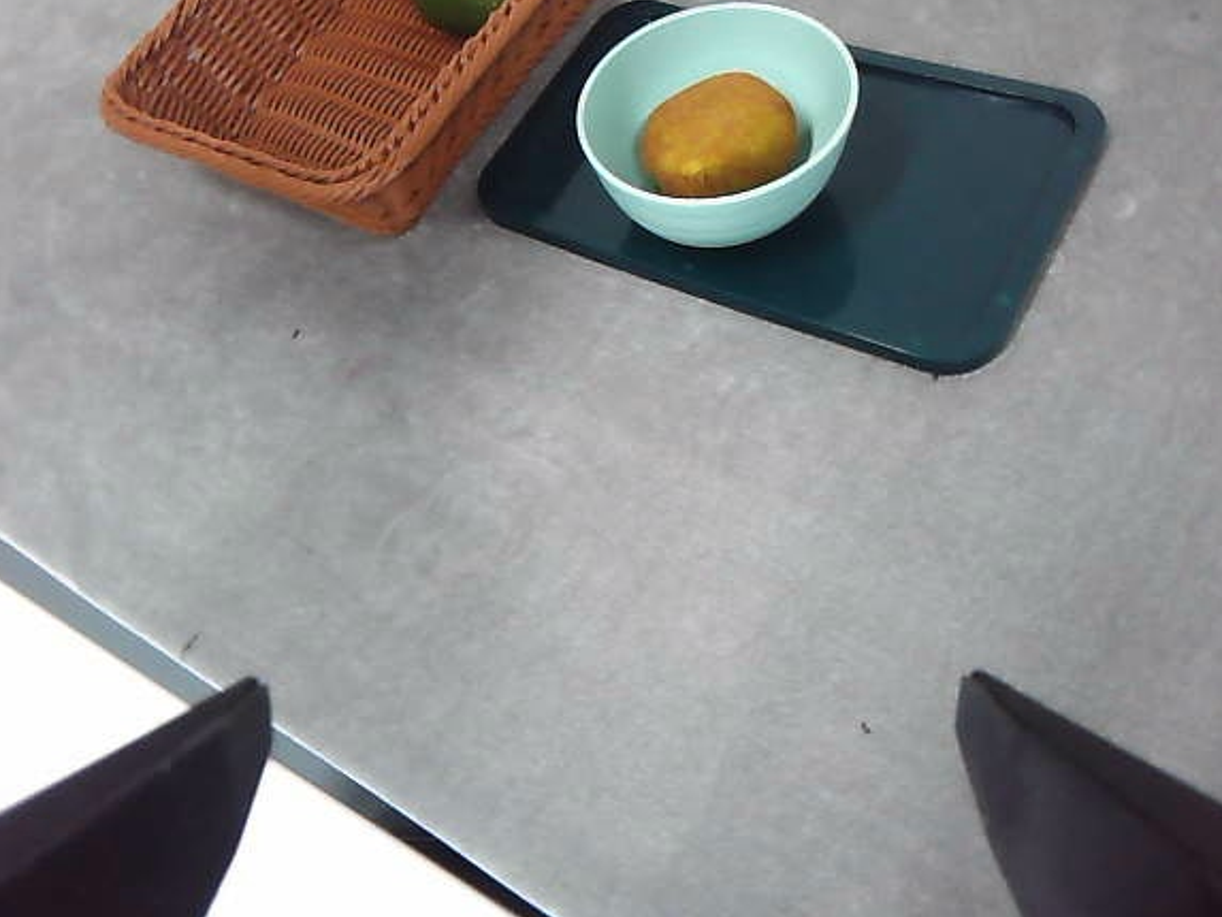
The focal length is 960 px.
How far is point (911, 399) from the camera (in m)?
0.39
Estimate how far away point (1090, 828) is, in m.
0.09
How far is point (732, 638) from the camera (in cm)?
36.1
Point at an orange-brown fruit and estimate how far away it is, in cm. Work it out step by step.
Position in the image: (721, 135)
Edges: (643, 168), (791, 108)
Span in the image = √((791 - 643)² + (168 - 108)²) = 160 px
Physical span ≈ 7.0 cm
Depth = focal length × physical span / span in the image = 960 × 7.0 / 160 = 42.0 cm
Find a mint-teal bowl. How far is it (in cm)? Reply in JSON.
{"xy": [815, 71], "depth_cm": 42.7}
